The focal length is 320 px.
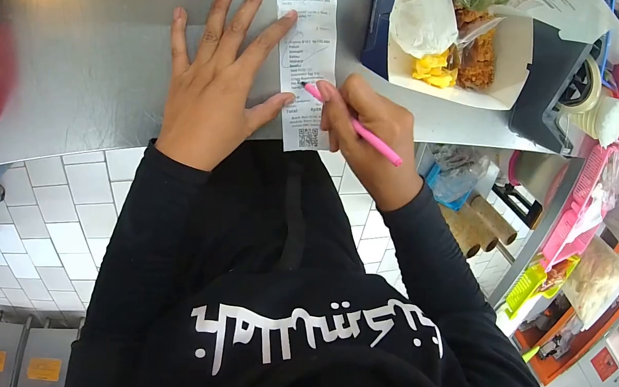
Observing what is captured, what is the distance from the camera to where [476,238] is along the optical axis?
1.33m

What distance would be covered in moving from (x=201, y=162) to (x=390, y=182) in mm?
157

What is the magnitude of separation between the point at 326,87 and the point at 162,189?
0.15 metres

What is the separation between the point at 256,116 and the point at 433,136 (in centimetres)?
23.0

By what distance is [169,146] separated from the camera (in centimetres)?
23.3

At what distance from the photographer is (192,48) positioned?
0.25m

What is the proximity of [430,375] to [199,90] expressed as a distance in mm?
288

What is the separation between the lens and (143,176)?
24.2 centimetres

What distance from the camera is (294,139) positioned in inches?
13.10

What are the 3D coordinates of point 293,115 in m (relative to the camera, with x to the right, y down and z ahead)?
(-0.016, -0.080, 0.318)

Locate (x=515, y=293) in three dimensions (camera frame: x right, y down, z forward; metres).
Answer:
(0.644, 0.296, 0.799)

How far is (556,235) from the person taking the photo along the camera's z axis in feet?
2.28

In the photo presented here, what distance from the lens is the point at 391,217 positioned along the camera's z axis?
314mm

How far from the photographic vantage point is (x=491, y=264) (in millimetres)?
2475

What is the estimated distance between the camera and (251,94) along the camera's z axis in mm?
295

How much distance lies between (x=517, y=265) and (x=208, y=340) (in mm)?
971

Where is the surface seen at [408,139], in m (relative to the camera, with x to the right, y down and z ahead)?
(0.082, -0.045, 0.254)
